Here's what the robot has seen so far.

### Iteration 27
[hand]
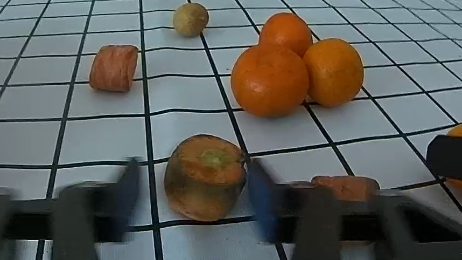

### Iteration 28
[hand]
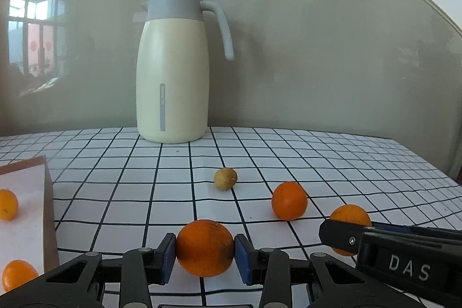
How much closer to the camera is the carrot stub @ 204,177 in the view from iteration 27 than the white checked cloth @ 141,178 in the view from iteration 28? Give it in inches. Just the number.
6.3

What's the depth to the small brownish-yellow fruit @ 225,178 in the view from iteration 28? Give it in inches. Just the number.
10.6

